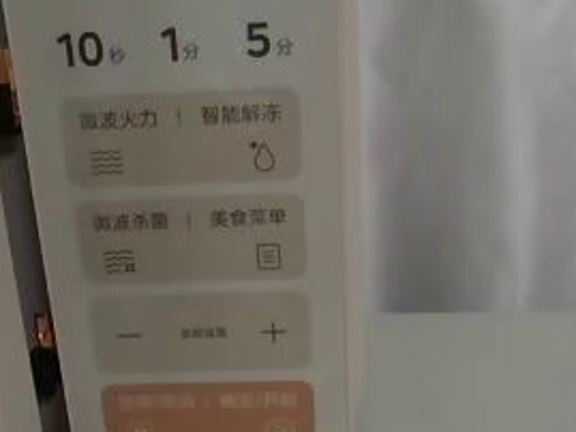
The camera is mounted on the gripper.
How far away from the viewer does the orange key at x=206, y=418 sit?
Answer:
23.2cm
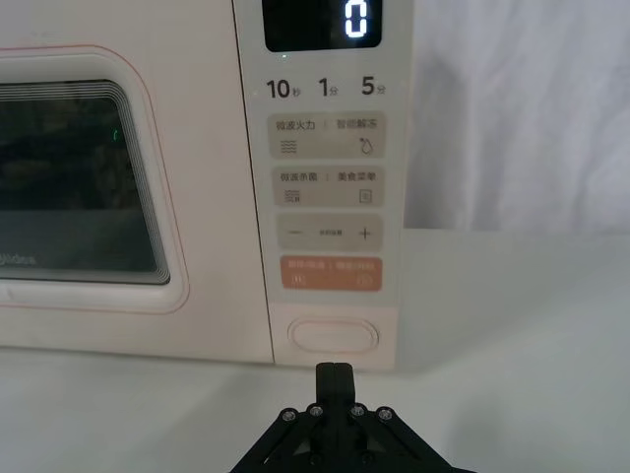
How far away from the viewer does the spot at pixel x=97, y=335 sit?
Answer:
27.4cm
